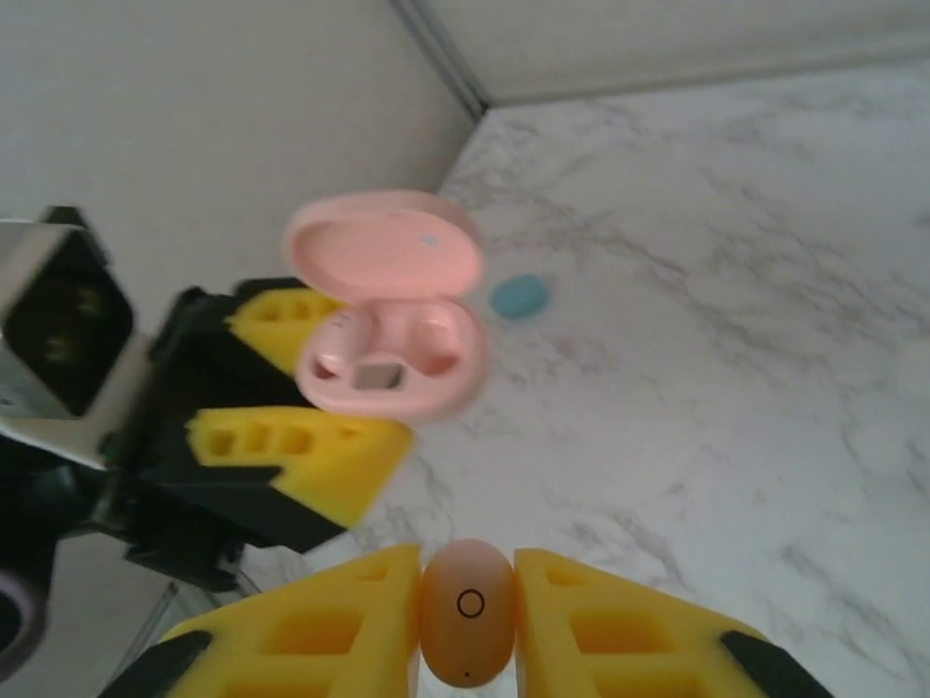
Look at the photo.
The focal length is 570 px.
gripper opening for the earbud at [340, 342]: 2.1 centimeters.
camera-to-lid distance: 16.7 centimeters.
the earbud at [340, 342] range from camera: 16.8 centimeters.
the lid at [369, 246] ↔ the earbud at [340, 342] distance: 3.0 centimeters.
